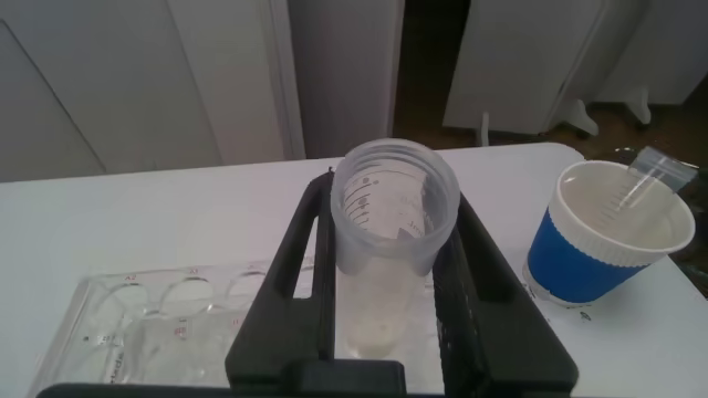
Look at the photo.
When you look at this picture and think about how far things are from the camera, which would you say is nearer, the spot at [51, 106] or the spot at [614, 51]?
the spot at [51, 106]
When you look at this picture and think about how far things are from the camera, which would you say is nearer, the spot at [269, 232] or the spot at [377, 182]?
the spot at [377, 182]
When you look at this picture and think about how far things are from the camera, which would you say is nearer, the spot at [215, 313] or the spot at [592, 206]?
the spot at [215, 313]
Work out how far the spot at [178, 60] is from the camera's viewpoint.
965mm
